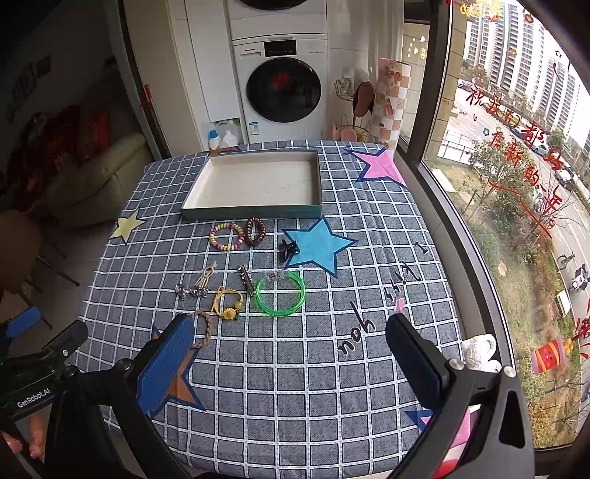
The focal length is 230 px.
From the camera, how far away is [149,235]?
0.45 metres

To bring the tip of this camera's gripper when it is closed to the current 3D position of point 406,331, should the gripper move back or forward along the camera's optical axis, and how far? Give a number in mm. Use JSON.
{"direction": "back", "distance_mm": 44}

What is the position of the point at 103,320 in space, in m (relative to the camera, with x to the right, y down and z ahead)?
(-0.375, 0.138, 0.329)

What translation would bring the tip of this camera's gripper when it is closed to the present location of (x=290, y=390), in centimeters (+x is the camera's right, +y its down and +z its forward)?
(0.1, 15.2, 13.9)

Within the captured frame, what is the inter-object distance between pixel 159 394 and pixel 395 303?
1.131 feet

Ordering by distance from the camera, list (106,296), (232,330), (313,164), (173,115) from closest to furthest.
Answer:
1. (232,330)
2. (106,296)
3. (313,164)
4. (173,115)

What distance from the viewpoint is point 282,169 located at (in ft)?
1.75

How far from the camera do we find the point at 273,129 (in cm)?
148.2

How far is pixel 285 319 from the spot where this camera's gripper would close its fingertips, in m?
0.21

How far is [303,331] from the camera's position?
0.32 m

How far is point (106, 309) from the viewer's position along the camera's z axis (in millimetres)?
342

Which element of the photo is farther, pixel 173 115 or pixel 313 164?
pixel 173 115

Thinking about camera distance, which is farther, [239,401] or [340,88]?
[340,88]

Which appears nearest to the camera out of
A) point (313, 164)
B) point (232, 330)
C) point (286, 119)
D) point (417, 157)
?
point (232, 330)

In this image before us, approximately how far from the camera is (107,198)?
1.00m

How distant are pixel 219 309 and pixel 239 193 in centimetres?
26.8

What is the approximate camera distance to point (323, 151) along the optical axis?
22.88 inches

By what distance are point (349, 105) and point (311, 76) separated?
1.144 ft

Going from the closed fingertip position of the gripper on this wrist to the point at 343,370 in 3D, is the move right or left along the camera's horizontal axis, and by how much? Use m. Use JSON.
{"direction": "right", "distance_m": 0.075}

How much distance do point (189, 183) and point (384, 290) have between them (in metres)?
0.52

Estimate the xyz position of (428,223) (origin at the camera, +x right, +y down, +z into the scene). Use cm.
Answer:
(79.1, -16.1, 110.3)

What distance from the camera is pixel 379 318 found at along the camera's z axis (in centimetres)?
31.8

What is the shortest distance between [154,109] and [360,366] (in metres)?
1.46

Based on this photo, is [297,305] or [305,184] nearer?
[297,305]

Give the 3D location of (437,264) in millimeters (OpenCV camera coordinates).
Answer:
(278, 25, 361)

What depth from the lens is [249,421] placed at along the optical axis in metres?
0.24

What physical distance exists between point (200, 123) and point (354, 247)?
53.13 inches
